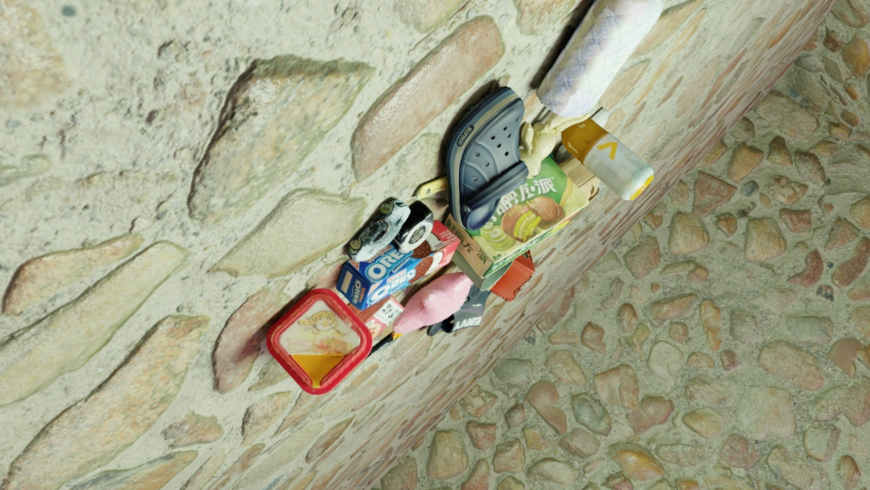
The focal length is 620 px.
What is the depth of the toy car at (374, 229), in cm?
82.9
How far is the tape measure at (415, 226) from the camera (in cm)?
89.5
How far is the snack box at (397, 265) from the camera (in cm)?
93.1
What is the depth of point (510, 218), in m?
1.02
